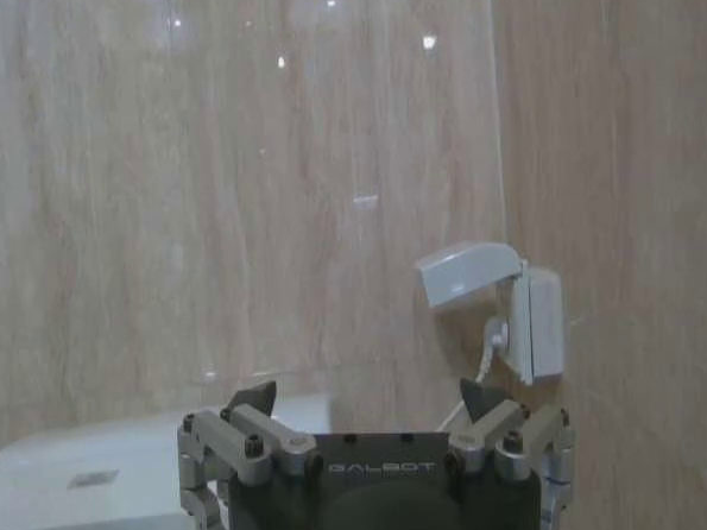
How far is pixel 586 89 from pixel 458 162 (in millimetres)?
228

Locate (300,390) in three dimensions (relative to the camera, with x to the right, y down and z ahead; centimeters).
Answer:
(-8.4, 14.7, 59.8)

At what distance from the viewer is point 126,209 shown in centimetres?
60.6

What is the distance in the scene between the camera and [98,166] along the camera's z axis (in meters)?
0.606

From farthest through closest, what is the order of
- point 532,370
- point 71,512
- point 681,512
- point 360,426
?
point 360,426 > point 532,370 > point 71,512 > point 681,512

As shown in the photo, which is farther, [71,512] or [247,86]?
[247,86]

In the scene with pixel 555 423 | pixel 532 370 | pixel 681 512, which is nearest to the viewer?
pixel 555 423

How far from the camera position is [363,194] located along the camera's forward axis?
1.961ft

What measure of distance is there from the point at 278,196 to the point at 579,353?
437 mm

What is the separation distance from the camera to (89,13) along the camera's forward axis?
2.009 ft

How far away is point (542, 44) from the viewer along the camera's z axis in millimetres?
454

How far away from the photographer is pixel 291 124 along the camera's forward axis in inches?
23.68

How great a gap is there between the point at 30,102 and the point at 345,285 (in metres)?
0.544

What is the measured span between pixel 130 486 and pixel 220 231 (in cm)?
33.0

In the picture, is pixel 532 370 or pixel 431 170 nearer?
pixel 532 370

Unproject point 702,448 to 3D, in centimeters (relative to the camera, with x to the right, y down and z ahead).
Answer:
(24.9, 9.8, 27.0)

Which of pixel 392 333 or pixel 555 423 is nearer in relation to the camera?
pixel 555 423

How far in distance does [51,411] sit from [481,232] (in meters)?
0.711

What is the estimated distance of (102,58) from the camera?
60.8 cm

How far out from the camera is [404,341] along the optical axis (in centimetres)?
58.9

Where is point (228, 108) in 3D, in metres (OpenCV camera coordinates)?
(-0.196, -0.183, 0.603)

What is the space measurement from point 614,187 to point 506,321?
0.174m

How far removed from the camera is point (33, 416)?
0.606m
